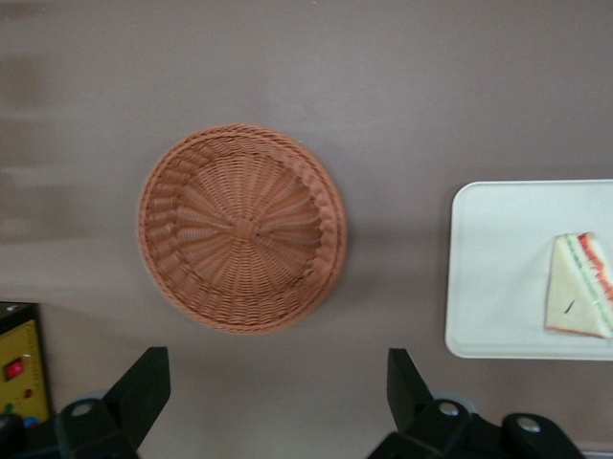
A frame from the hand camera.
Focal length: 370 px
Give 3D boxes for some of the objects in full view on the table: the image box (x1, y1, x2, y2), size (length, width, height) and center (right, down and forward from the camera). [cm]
brown wicker basket: [138, 124, 347, 334], [28.3, 28.2, 6.0], [-9.1, 0.2, 53.4] cm

